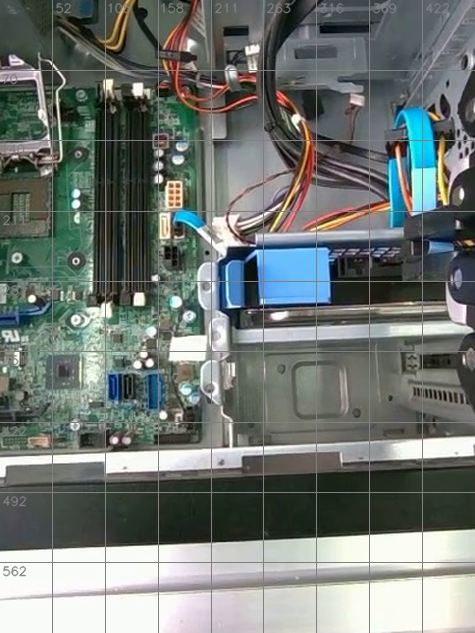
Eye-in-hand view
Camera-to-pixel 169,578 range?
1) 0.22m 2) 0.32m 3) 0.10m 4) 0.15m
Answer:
2
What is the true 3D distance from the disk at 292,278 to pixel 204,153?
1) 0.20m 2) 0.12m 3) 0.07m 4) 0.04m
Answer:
1
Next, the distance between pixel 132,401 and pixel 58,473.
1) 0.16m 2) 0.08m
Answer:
1
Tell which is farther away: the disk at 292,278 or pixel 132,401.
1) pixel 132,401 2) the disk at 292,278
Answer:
1
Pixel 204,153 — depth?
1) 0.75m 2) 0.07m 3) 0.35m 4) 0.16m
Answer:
3
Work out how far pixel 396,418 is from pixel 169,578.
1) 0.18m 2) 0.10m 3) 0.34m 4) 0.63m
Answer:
1
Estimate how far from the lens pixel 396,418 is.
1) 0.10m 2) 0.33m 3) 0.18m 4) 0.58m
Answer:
2
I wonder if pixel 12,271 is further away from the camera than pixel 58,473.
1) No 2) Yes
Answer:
2
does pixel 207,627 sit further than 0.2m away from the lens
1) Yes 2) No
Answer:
1
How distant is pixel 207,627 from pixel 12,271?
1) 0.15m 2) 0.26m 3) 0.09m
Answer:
2
